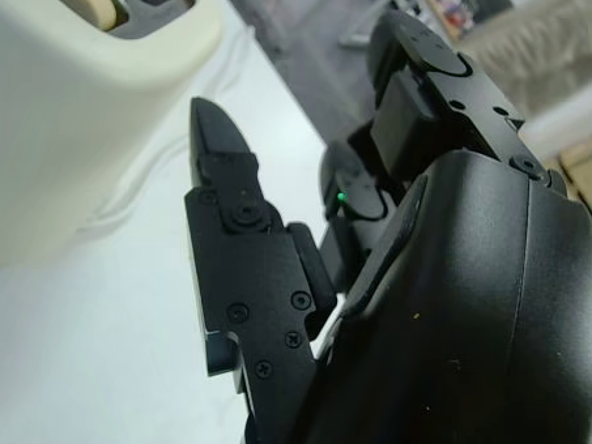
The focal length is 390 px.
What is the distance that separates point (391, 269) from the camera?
0.064 m

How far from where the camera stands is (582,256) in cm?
6.4

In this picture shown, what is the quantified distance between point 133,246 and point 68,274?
0.151 ft

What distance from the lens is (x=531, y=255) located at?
0.062 meters

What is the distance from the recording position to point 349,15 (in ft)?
9.033

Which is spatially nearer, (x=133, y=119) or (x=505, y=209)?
(x=505, y=209)

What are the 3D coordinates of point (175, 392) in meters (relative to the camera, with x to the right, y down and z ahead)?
(-0.075, 0.106, 0.246)

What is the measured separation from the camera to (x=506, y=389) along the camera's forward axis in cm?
5.1

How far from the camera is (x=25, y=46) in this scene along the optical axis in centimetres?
12.6

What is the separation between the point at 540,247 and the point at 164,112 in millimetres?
168

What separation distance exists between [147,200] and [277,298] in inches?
9.69

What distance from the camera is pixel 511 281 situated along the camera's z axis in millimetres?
59

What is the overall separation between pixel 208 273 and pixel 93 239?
0.687 ft

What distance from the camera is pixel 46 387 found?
20.4cm

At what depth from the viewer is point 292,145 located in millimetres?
481

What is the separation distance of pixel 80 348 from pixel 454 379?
0.746 feet

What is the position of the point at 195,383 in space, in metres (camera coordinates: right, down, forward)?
(-0.066, 0.106, 0.258)

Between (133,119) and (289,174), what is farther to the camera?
(289,174)

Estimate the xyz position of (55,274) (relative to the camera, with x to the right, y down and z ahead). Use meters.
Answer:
(-0.135, 0.030, 0.232)

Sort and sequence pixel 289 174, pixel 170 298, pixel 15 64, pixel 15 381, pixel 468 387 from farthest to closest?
pixel 289 174, pixel 170 298, pixel 15 381, pixel 15 64, pixel 468 387

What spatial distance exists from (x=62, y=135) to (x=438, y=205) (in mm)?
144

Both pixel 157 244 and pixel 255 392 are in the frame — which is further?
pixel 157 244

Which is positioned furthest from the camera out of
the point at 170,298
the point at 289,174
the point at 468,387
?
the point at 289,174
